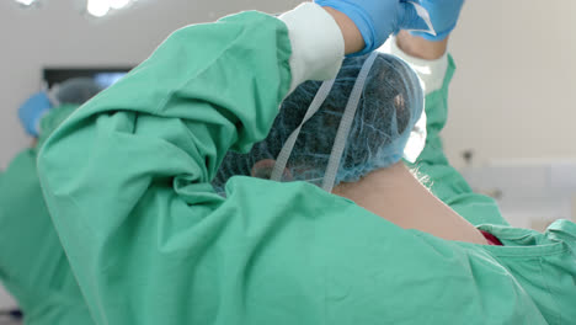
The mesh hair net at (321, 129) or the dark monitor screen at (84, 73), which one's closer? The mesh hair net
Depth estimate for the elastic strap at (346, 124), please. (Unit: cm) 101.0 cm
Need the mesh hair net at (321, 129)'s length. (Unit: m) 0.283 m
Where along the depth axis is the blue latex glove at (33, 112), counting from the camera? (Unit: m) 1.877 m
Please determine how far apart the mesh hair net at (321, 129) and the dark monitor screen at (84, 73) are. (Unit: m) 1.329 m
